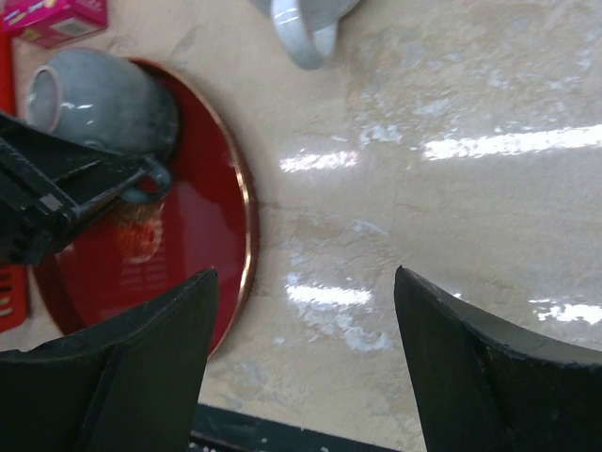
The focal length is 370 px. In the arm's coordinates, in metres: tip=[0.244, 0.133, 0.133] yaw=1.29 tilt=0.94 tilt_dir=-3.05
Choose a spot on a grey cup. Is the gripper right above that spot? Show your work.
Grey cup: at (90, 98)
Spot straight below the gripper: (385, 253)
Error right in the picture ≈ -0.177 m
Error up in the picture ≈ 0.107 m
Picture right, in the arm's axes = (cos(yaw), sin(yaw)) = (cos(1.29), sin(1.29)) = (0.277, 0.961)
Picture up, in the arm's axes = (-sin(yaw), cos(yaw)) = (-0.961, 0.277)
Move = error right * picture right + error up * picture up = -0.177 * (0.277, 0.961) + 0.107 * (-0.961, 0.277) = (-0.152, -0.140) m
Target = tip + move = (0.244, 0.133) + (-0.152, -0.140) = (0.092, -0.007) m
Distance to move = sqrt((-0.152)^2 + (-0.140)^2) = 0.207 m
Lined up (within 0.02 m)? 0.207 >= 0.02, so no
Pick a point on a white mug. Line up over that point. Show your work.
White mug: at (306, 49)
Spot straight below the gripper: (385, 253)
Error right in the picture ≈ -0.024 m
Error up in the picture ≈ 0.117 m
Picture right, in the arm's axes = (cos(yaw), sin(yaw)) = (cos(1.29), sin(1.29)) = (0.277, 0.961)
Picture up, in the arm's axes = (-sin(yaw), cos(yaw)) = (-0.961, 0.277)
Move = error right * picture right + error up * picture up = -0.024 * (0.277, 0.961) + 0.117 * (-0.961, 0.277) = (-0.119, 0.009) m
Target = tip + move = (0.244, 0.133) + (-0.119, 0.009) = (0.125, 0.142) m
Distance to move = sqrt((-0.119)^2 + 0.009^2) = 0.119 m
Lined up to begin with (within 0.02 m)? 0.119 >= 0.02, so no
